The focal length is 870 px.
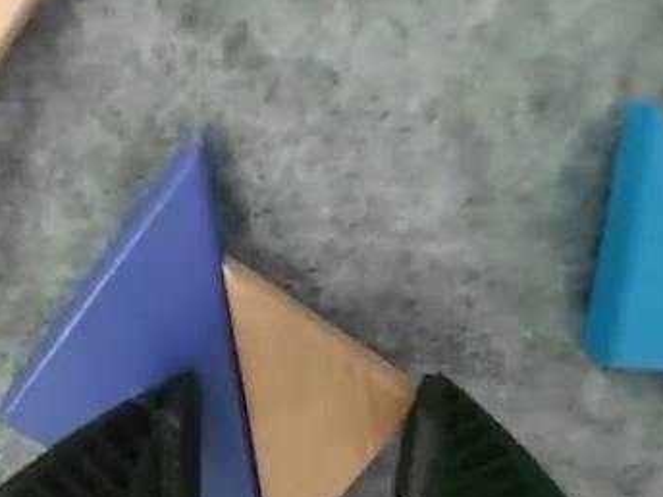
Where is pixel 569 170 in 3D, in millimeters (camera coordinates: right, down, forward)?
(31, -10, 122)

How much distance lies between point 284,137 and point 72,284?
0.114 feet

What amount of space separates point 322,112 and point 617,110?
0.126 feet

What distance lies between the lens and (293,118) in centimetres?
11.2

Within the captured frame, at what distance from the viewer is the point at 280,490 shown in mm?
126

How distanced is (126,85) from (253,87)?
0.63 inches

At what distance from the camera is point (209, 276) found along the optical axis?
113mm

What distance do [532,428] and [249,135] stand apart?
6.3 centimetres

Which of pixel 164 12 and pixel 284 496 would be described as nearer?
pixel 164 12

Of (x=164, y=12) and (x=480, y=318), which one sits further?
(x=480, y=318)

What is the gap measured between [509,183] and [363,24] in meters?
0.03

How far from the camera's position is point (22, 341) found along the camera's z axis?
0.386 ft

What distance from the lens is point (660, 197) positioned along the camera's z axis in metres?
0.12

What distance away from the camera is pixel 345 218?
11.9cm

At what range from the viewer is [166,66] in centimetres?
10.7

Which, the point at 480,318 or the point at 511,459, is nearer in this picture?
the point at 511,459

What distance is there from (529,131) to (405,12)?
0.02 metres

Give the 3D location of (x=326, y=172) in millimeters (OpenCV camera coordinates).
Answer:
(-1, -10, 116)

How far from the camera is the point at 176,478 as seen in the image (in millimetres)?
109

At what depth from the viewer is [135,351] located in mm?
116

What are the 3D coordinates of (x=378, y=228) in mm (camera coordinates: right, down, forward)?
(6, -3, 120)
